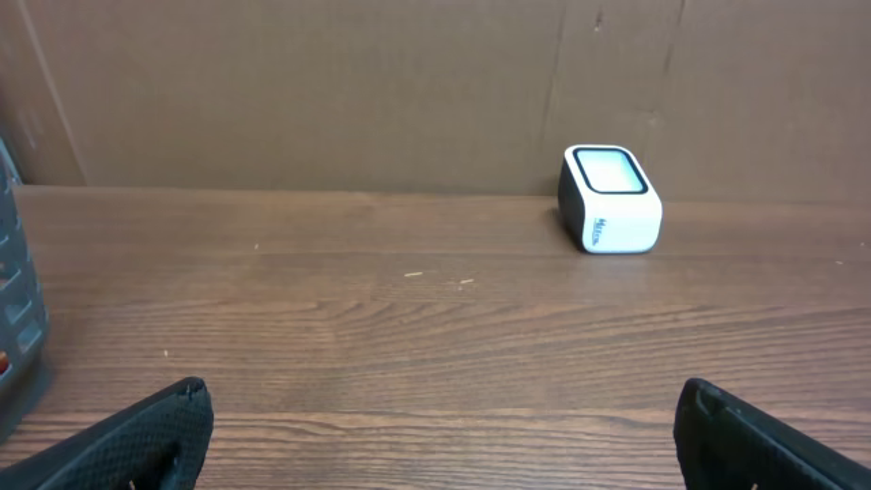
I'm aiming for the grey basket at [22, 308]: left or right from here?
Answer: The answer is left.
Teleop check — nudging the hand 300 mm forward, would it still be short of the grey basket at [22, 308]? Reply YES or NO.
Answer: NO
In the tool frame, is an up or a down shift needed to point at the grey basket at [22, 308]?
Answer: Shift down.
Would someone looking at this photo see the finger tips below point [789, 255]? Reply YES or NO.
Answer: YES.
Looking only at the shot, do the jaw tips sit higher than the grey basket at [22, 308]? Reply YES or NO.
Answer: NO.
